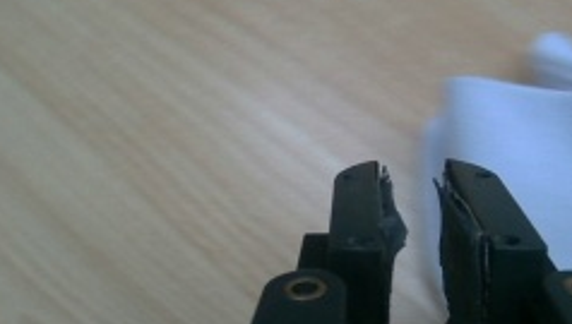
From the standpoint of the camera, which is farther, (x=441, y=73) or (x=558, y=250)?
(x=441, y=73)

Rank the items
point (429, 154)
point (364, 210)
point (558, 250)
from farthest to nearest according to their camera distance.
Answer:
1. point (429, 154)
2. point (558, 250)
3. point (364, 210)

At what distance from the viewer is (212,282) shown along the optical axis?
0.179 m

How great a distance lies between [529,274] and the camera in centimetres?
7.0

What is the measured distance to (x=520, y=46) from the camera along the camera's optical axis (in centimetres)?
18.7

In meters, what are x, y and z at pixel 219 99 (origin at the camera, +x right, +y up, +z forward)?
(-0.025, 0.024, 0.212)

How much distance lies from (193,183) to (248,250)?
0.115 ft

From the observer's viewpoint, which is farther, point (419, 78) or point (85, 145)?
point (85, 145)

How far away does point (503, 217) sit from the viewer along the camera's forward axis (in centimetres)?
7.8

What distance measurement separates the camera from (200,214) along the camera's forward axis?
0.627 ft

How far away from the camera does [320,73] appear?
0.205 meters

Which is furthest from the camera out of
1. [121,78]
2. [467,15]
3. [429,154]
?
[121,78]

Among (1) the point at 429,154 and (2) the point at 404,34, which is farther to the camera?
(2) the point at 404,34

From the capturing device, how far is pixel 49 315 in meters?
0.190

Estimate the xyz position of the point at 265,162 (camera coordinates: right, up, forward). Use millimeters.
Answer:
(-7, 0, 194)

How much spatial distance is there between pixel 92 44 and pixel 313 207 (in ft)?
0.424

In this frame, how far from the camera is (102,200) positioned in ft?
0.672

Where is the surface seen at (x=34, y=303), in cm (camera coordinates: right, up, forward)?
(-8.5, -4.9, 19.3)

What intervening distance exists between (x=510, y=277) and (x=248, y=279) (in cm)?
11.7

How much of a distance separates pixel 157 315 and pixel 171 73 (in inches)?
3.85

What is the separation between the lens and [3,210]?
0.706ft

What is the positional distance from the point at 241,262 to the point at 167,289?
0.027 metres
